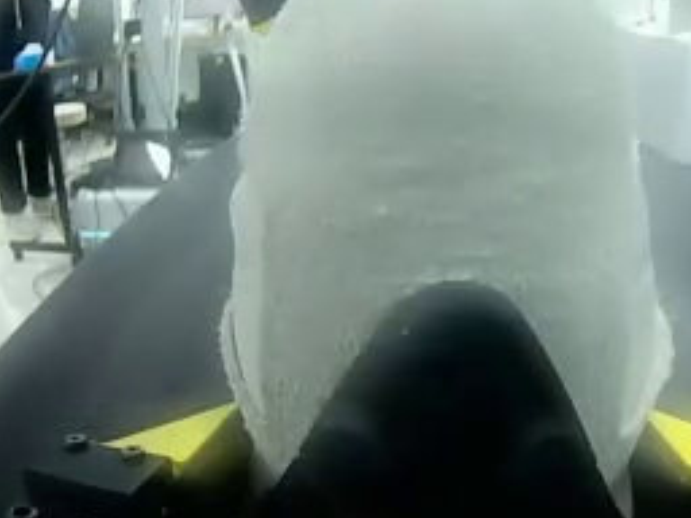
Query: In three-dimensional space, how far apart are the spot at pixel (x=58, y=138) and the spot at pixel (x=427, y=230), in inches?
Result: ~91.4 inches
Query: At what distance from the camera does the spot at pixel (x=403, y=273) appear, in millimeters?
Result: Approximately 78 millimeters.
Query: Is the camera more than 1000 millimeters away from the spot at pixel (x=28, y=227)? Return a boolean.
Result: True
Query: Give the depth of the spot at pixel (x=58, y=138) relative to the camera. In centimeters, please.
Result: 203.2 centimeters or so.
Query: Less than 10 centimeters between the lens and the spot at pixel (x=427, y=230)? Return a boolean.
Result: True
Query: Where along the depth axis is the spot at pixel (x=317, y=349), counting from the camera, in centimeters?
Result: Somewhere near 8.3 centimeters.
